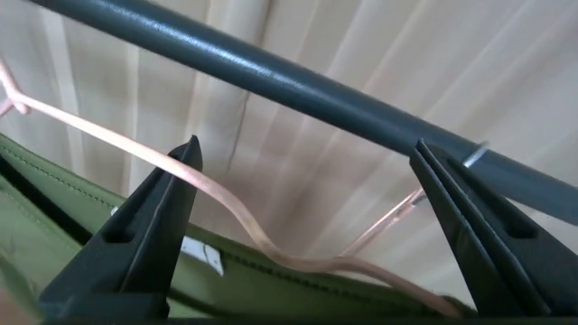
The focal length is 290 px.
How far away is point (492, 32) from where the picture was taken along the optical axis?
1.437ft

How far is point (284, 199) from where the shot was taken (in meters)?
0.849

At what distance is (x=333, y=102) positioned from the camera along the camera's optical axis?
0.508 feet

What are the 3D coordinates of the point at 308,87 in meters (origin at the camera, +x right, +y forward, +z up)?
(0.011, 0.152, 0.040)

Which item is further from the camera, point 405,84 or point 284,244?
point 284,244

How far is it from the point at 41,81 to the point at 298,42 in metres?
0.576

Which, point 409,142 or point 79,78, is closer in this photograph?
point 409,142

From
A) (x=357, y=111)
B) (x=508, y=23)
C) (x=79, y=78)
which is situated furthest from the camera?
(x=79, y=78)

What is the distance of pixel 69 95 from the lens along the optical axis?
65.2 centimetres

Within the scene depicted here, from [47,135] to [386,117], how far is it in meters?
0.952

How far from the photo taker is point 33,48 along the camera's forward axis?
22.45 inches

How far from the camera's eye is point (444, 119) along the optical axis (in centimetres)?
56.8

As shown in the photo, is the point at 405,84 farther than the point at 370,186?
No

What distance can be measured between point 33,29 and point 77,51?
0.076 meters

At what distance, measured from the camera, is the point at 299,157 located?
71.2 centimetres

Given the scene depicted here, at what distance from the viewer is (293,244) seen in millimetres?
1031

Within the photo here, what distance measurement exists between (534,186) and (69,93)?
0.810m

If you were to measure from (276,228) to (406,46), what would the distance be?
68.2 cm

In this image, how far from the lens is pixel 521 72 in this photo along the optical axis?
1.560ft

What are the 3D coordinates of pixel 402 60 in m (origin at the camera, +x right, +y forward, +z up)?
(0.194, 0.497, 0.174)

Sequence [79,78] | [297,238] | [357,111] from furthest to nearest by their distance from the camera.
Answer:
1. [297,238]
2. [79,78]
3. [357,111]

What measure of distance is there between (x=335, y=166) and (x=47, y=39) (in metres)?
0.643

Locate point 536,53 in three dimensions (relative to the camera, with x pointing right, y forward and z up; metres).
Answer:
(0.386, 0.451, 0.171)
